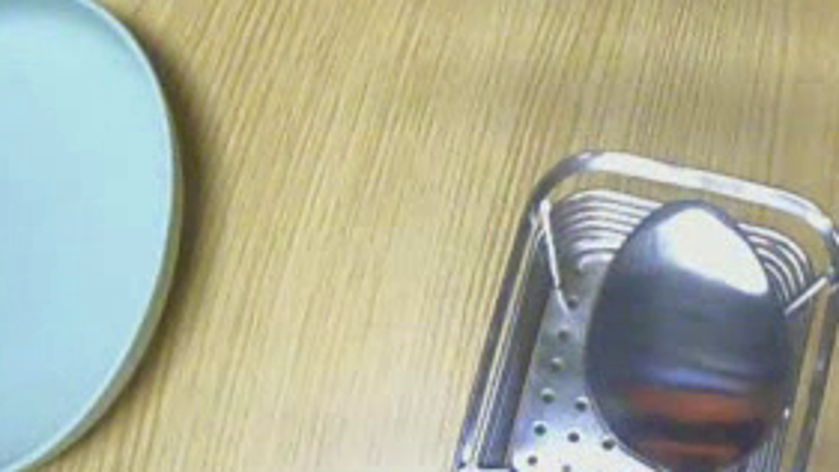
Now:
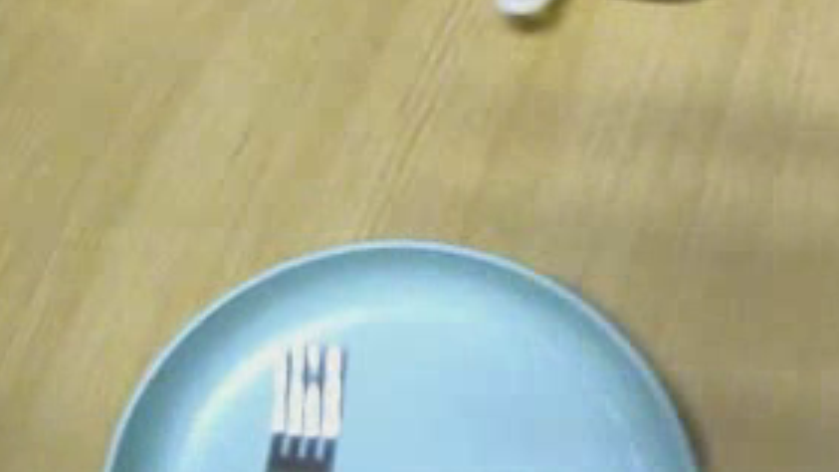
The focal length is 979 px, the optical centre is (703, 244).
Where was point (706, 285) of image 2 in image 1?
[242, 0]
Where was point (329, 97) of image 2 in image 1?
out of view
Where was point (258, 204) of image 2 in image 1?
out of view
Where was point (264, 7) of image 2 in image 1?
out of view
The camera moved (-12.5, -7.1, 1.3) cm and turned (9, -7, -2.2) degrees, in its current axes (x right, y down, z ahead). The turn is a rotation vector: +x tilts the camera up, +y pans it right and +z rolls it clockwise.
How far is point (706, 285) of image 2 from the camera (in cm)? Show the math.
Same point in image 1: (242, 0)
Lens distortion: too large to triangulate
Depth ≈ 33.8 cm
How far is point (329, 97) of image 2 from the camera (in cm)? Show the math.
Same point in image 1: out of view, so can't triangulate
Depth ≈ 37.7 cm
